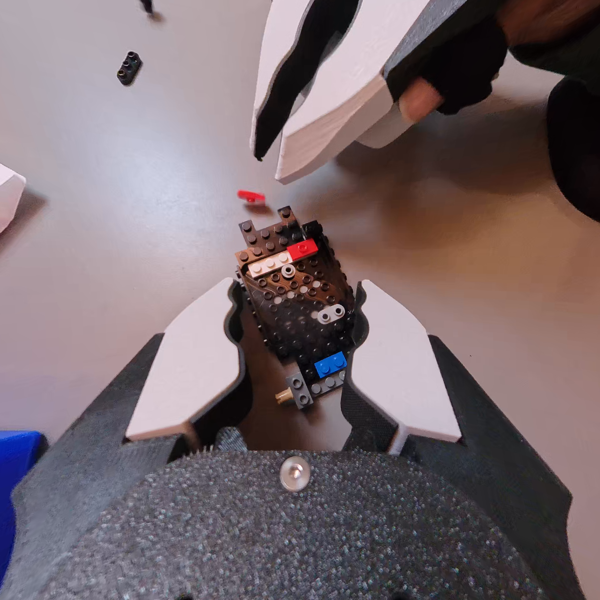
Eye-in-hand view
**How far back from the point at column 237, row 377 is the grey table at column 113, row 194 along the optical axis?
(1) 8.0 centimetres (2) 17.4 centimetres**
1

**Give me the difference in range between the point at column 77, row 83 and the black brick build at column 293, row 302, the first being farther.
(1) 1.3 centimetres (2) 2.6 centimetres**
2

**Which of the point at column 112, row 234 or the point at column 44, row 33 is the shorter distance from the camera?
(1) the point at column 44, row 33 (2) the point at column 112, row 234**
2

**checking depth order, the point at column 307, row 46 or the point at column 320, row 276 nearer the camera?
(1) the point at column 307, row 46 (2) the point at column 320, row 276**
1

